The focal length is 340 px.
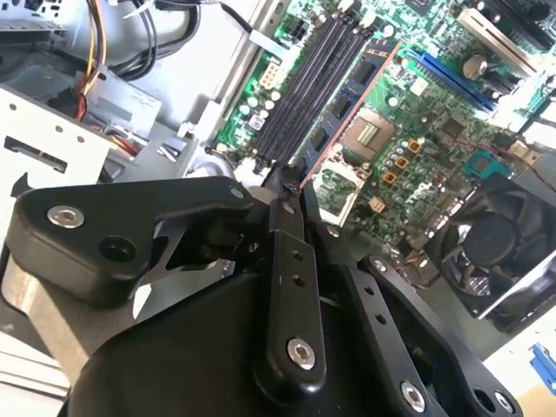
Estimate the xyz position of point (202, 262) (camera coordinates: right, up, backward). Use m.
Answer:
(-0.023, -0.017, -0.106)

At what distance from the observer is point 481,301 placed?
0.809 feet

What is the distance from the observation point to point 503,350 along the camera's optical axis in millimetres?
238

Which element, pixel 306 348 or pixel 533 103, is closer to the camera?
pixel 306 348

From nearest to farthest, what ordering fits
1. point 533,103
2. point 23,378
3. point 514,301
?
point 514,301 → point 533,103 → point 23,378

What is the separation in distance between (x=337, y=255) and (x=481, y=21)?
264 mm

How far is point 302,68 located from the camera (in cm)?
28.5

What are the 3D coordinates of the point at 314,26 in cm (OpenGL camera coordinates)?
(3.0, 14.6, -27.4)

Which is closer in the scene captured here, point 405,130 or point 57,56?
point 57,56

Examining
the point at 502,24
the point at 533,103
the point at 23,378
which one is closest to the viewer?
the point at 502,24

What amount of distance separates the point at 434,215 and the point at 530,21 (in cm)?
18.7

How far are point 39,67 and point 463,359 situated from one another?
294 mm

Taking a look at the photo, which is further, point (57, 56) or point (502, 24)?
point (502, 24)

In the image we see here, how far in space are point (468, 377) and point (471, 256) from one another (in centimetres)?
22.5

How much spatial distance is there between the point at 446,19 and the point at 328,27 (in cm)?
9.8

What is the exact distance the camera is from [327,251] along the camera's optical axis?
0.111m

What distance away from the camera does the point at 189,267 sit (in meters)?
0.104

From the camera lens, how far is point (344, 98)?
0.515 ft

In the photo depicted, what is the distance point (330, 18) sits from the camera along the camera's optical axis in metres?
0.268

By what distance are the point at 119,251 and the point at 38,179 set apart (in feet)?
0.449

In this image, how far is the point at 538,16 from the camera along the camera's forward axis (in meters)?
0.276

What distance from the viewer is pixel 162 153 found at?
0.297 meters

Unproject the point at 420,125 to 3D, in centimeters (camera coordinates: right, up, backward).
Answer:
(13.4, 7.7, -31.9)
